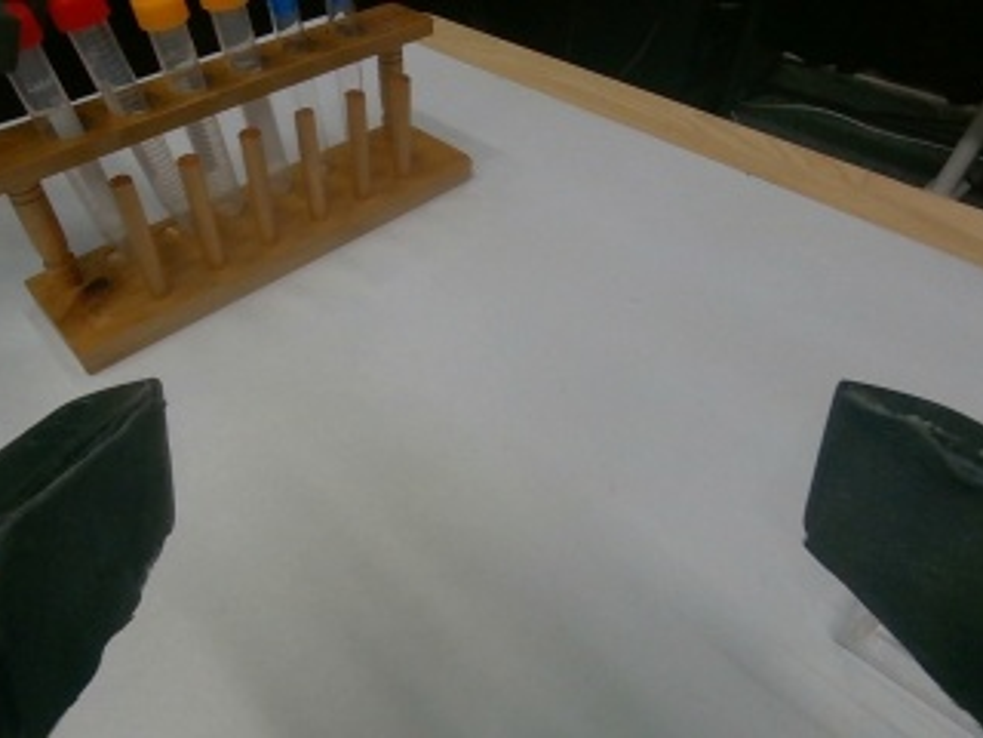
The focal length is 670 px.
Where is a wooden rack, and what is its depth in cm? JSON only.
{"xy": [121, 296], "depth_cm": 31.0}
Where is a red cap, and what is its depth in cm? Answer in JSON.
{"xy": [35, 35], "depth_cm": 24.8}
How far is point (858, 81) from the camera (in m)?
1.86
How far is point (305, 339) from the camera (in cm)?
31.0
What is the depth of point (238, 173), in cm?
41.9
